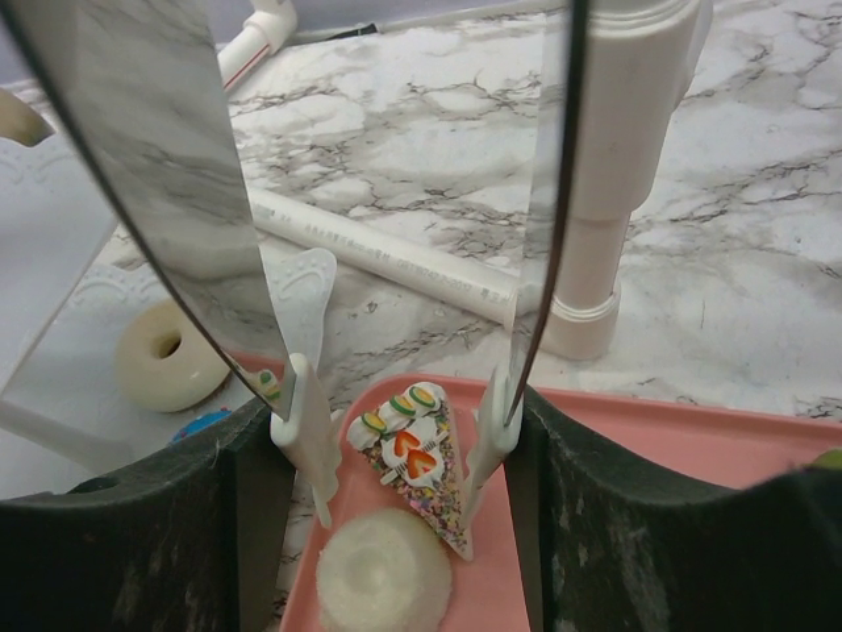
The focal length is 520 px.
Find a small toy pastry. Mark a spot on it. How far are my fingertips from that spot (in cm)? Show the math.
Where the fingertips would meet: at (404, 387), depth: about 14.9 cm
Small toy pastry: at (384, 576), depth: about 19.9 cm
Forward = object depth - fingertip depth = 19.9 - 14.9 = 5.0 cm
Right of the fingertips: about -1.0 cm
Down from the fingertips: about 8.0 cm
Straight-line distance = sqrt(forward^2 + right^2 + down^2) = sqrt(5.0^2 + (-1.0)^2 + 8.0^2) = 9.5 cm
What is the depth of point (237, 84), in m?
0.45
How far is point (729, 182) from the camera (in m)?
0.29
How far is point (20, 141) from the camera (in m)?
0.37
